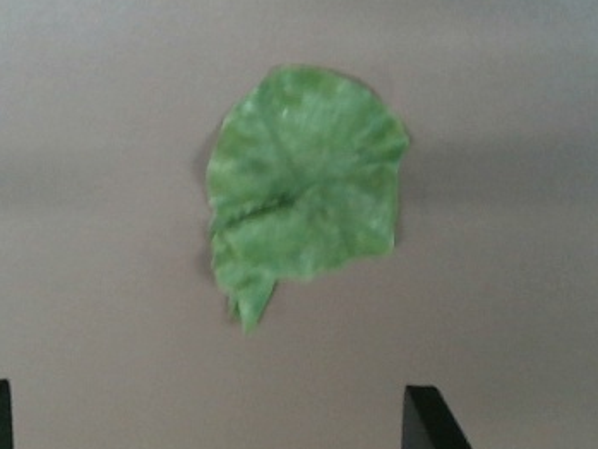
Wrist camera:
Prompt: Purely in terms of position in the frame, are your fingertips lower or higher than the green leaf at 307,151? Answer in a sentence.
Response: In the frame, the fingertips appear lower than the green leaf at 307,151.

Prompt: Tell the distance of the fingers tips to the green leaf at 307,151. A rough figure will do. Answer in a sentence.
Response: Measured from the fingertips, the green leaf at 307,151 is 196 millimeters away.

